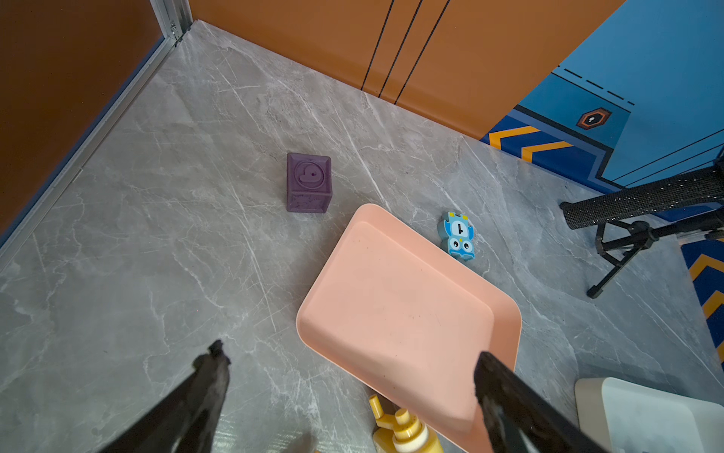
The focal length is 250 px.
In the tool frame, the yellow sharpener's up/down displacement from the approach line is 18 cm down.
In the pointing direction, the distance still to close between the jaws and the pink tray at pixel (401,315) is 19 cm.
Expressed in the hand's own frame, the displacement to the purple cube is 6 cm left, 0 cm up and 25 cm forward.
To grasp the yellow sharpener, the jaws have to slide right.
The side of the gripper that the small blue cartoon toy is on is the right.
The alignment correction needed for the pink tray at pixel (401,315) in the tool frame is 6 cm right and 17 cm down.
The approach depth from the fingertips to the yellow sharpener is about 6 cm.
